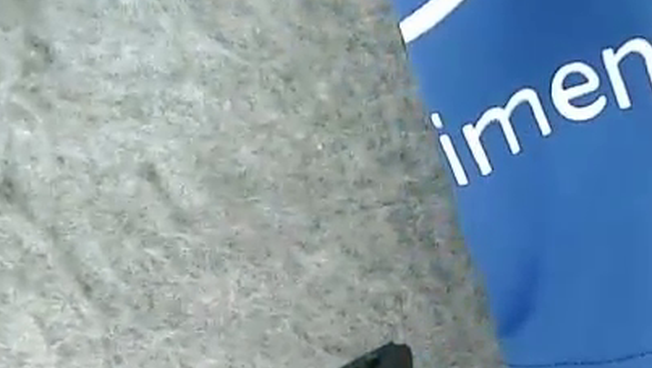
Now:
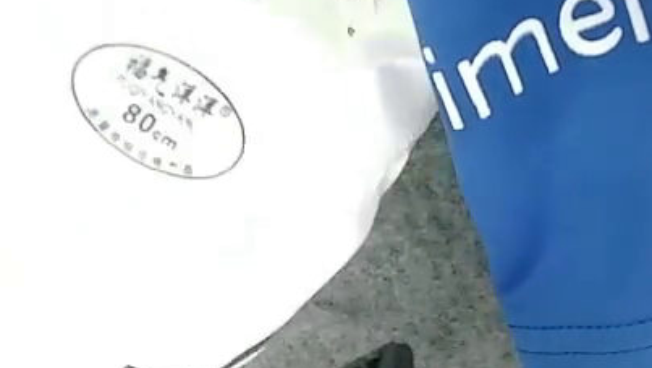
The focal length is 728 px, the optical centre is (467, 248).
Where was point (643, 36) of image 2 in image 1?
[624, 103]
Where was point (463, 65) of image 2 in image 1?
[467, 129]
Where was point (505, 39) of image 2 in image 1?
[504, 106]
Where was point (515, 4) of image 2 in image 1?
[513, 76]
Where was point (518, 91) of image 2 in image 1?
[516, 151]
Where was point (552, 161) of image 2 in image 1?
[547, 212]
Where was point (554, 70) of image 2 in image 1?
[547, 133]
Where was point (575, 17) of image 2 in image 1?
[565, 87]
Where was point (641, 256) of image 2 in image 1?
[628, 297]
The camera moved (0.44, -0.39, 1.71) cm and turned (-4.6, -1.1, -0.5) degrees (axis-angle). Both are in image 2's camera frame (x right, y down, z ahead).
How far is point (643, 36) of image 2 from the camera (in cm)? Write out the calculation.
Match in image 1: (624, 103)
Lens distortion: small
Corrected for the turn = (624, 103) rotated by (4.6, 1.1, 0.5) degrees = (643, 42)
Disparity in y = 42 − 36 = 6 px, too small to triangulate
Depth by eye ≈ 14.5 cm
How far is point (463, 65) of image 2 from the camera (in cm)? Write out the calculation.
Match in image 1: (467, 129)
Lens distortion: small
Corrected for the turn = (467, 129) rotated by (4.6, 1.1, 0.5) degrees = (482, 68)
Disparity in x = 482 − 463 = 19 px
Pixels from centre = 482 − 467 = 15 px
Depth = (focal length × move right − pixels from centre × move ahead) ÷ disparity = (728 × 0.44 − 15 × 1.71) ÷ 19 = (320.32 − 25.65) ÷ 19 = 294.67 ÷ 19 = 15.5 cm
